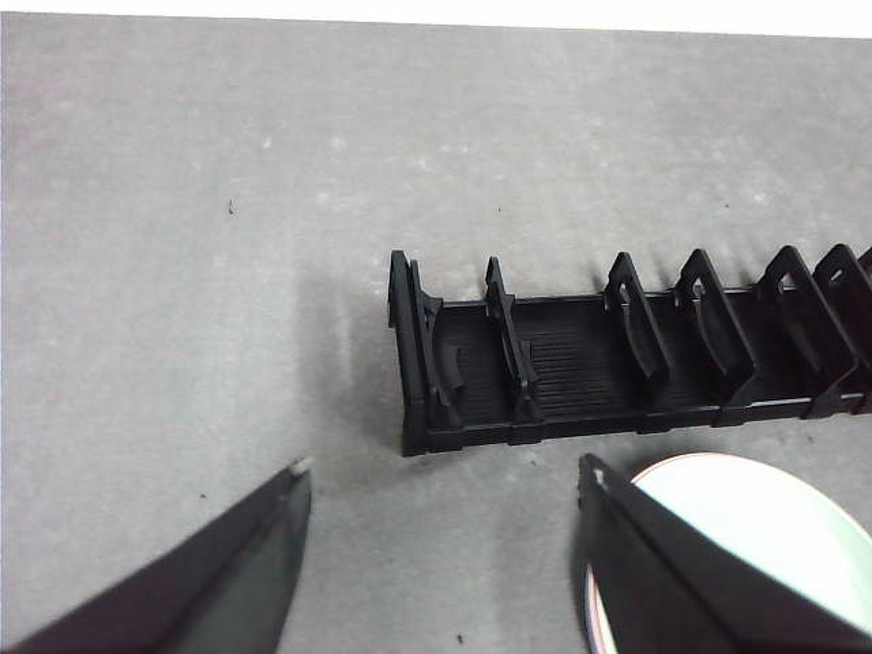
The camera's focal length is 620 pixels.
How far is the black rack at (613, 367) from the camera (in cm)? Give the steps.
Real size ~ 12.3 cm
Edge pixels: (629, 256), (632, 429)
Size in pixels = sqrt((632 - 629)**2 + (429 - 256)**2) = 173 px
Distance = focal length * real size / size in pixels = 620 * 12.3 / 173 = 44.1 cm
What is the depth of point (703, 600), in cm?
7.4
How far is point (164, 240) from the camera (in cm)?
50.0
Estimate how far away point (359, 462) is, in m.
0.42
